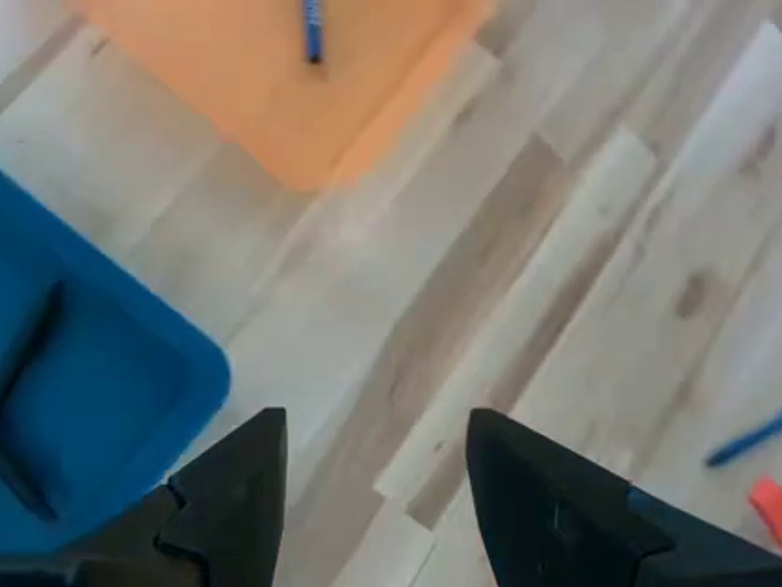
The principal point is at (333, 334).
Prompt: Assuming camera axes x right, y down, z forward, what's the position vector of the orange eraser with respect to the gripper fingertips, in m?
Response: 0.283, 0.094, 0.288

